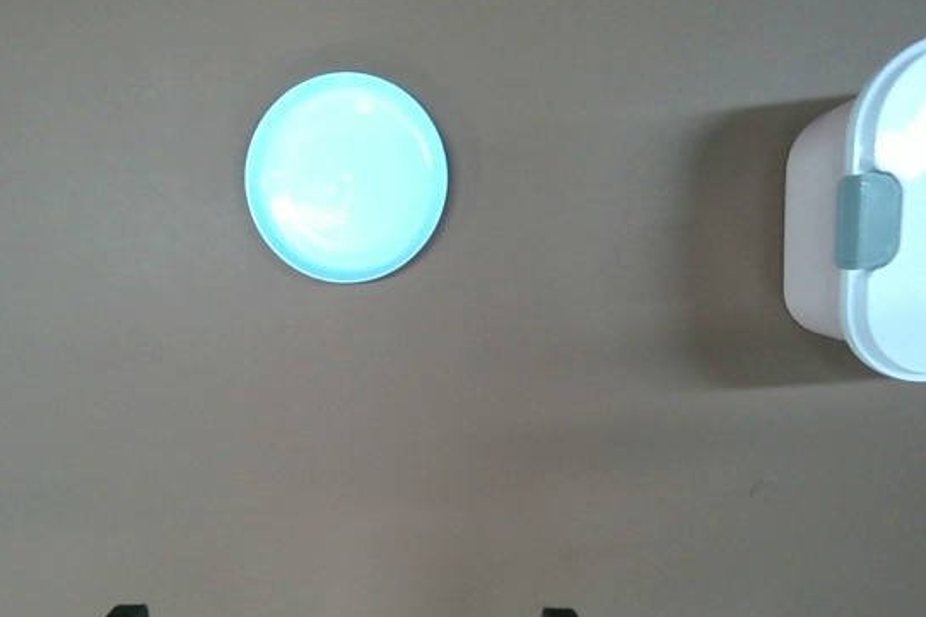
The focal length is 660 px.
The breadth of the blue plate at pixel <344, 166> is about 18.7 centimetres.
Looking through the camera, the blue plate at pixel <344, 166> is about 61.4 centimetres away.
